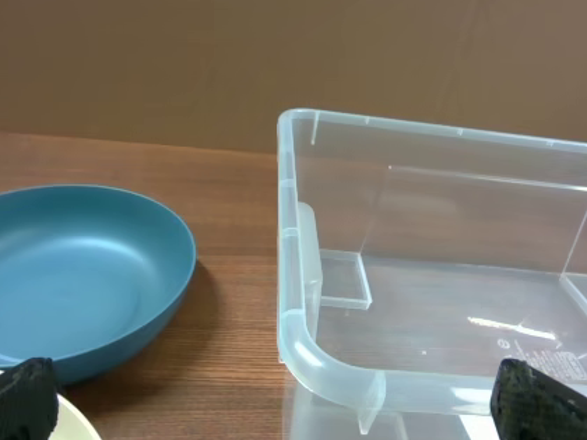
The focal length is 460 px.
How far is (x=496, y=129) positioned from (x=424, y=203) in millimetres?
304

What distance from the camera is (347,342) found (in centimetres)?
33.7

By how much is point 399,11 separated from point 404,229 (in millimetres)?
279

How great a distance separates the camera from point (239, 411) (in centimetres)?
27.8

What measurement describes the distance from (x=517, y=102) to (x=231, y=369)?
1.743ft

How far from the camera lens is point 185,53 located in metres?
0.529

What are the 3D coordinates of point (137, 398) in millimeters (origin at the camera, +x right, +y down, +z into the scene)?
(-96, 110, 275)

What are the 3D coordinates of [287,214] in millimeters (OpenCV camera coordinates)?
(-3, -3, 227)

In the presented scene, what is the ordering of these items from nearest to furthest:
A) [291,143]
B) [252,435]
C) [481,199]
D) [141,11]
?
[252,435]
[291,143]
[481,199]
[141,11]

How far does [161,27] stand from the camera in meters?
0.510

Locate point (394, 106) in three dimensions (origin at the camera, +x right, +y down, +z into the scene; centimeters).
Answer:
(13.2, -14.8, 59.8)

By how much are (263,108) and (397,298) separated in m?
0.308

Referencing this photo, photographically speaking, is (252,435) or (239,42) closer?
(252,435)

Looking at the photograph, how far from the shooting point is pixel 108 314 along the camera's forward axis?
328mm

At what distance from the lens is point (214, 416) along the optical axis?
10.72 inches

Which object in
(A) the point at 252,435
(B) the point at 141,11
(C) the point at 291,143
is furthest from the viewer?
(B) the point at 141,11

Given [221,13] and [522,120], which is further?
[522,120]

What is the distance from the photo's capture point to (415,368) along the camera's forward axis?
0.326m

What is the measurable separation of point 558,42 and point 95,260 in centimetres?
59.8

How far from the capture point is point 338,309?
14.48 inches

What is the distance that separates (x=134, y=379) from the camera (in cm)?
28.6

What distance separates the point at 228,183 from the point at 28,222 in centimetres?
21.8

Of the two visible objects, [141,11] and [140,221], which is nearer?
[140,221]
